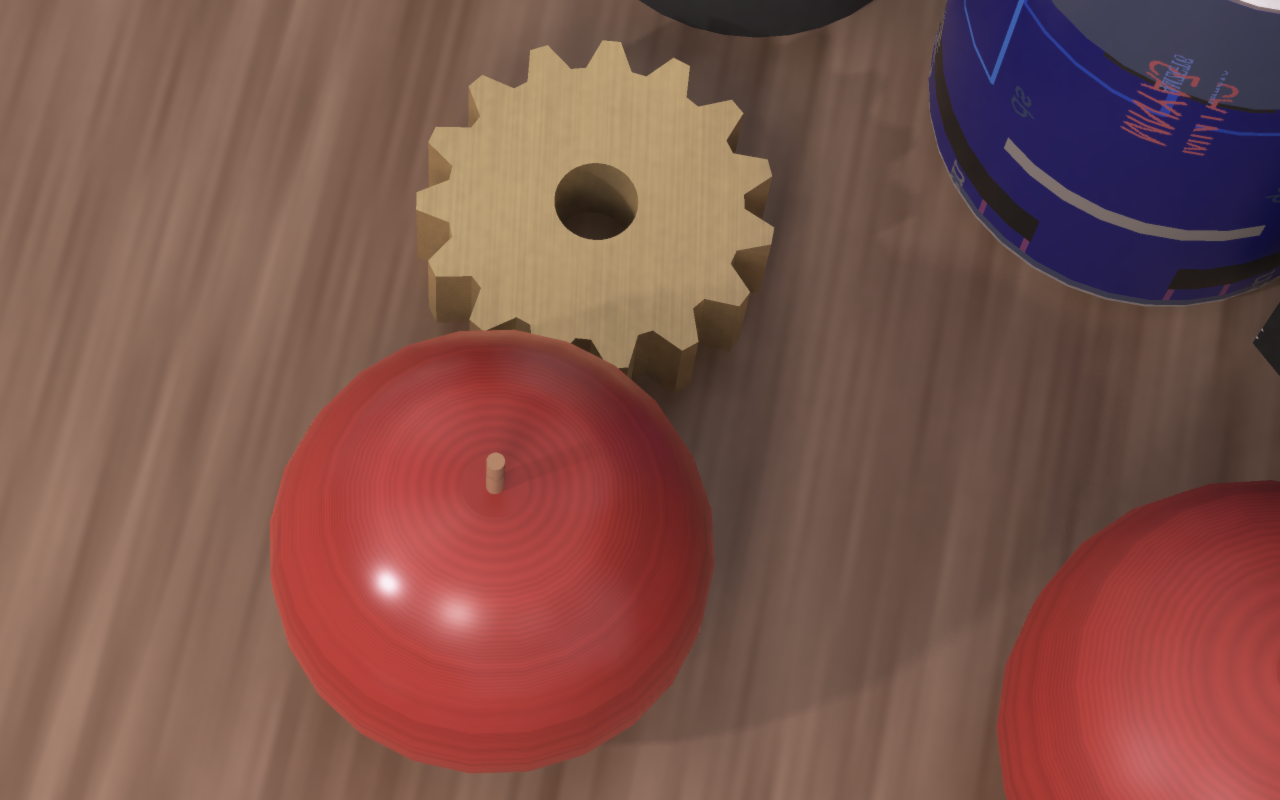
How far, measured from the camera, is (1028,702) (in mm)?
435

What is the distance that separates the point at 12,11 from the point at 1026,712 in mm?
208

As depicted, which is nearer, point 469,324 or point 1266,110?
point 1266,110

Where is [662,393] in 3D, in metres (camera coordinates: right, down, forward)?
(0.004, -0.001, 0.497)

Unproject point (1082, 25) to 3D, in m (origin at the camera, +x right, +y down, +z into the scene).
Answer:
(0.062, -0.053, 0.435)

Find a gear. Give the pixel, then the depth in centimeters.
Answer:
[614, 172], 49.1 centimeters

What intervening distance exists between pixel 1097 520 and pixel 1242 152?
7.3 cm

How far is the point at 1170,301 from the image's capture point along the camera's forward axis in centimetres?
50.1

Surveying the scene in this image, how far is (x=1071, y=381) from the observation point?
1.647ft

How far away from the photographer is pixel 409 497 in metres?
0.427

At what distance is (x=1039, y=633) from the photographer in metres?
0.439

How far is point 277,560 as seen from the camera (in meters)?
0.443

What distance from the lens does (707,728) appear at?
18.83 inches

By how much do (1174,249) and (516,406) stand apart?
0.114m

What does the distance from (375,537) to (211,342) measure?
0.265ft

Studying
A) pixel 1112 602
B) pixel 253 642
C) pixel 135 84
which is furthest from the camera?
pixel 135 84

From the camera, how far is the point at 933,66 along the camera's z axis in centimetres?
50.9

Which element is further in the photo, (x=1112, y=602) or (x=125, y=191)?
(x=125, y=191)
